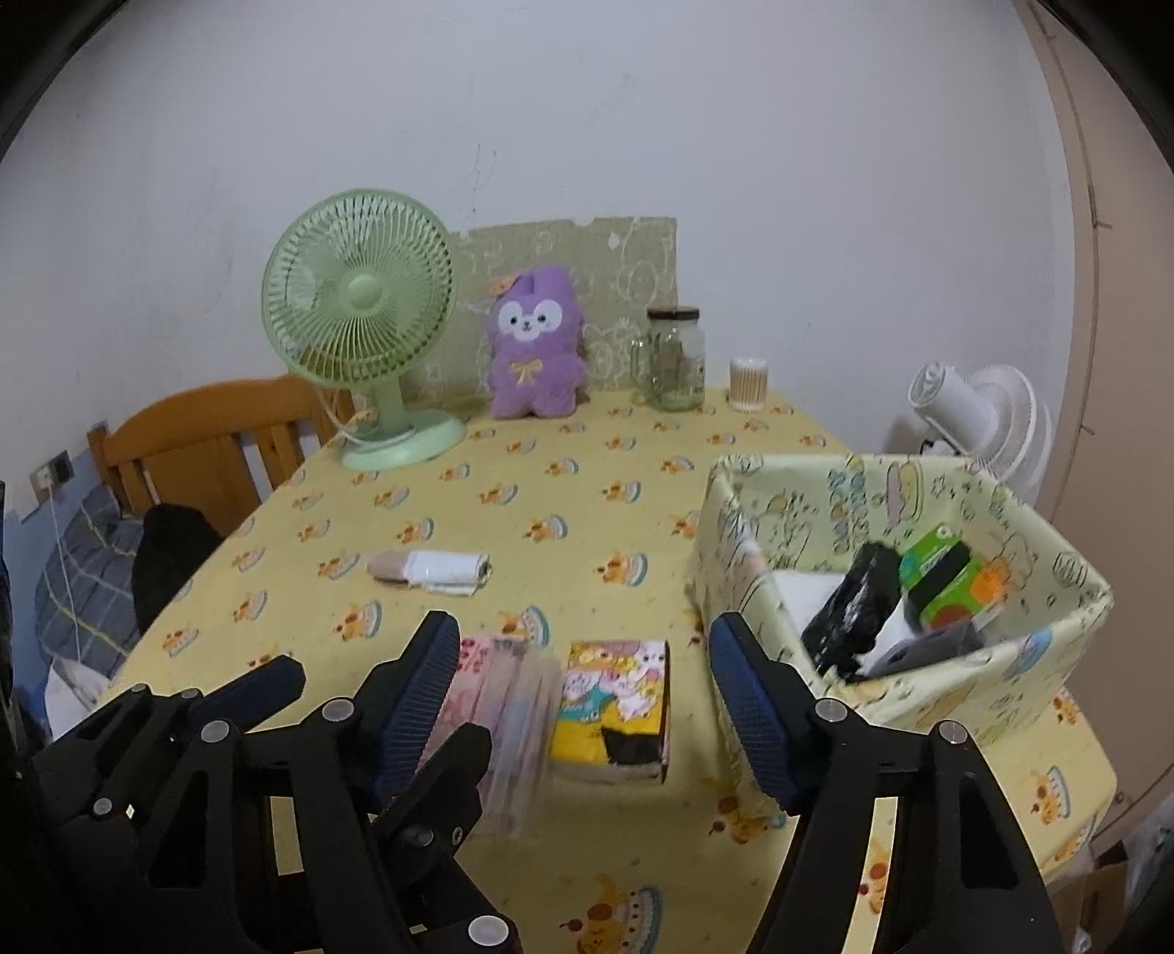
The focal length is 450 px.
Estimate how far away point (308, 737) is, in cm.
6.3
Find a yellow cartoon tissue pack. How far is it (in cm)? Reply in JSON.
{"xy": [613, 705], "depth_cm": 19.0}
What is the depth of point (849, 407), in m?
0.706
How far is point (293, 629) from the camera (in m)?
0.268
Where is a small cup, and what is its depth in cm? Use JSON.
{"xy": [749, 382], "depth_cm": 57.8}
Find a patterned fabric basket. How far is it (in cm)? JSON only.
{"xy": [844, 500], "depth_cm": 23.0}
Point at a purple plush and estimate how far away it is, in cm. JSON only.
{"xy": [536, 346], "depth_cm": 57.1}
